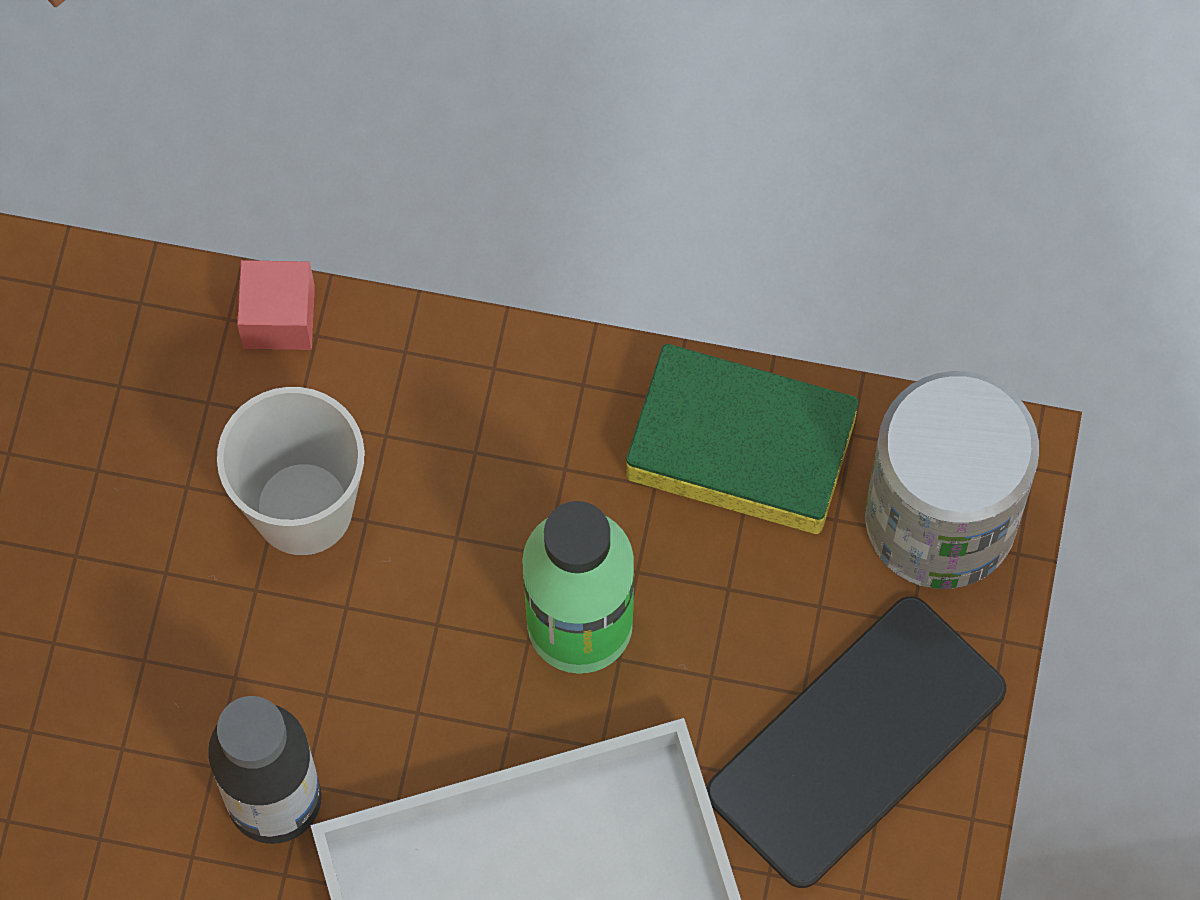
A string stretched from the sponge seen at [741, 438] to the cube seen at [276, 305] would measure 0.2 metres.
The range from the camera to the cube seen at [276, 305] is 1.9 metres.
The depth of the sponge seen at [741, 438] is 1.9 metres.
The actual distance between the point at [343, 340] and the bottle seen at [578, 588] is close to 0.2 metres.
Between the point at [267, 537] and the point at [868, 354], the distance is 0.9 metres.
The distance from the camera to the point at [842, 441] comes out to 1.9 metres.
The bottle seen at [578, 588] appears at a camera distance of 1.8 metres.
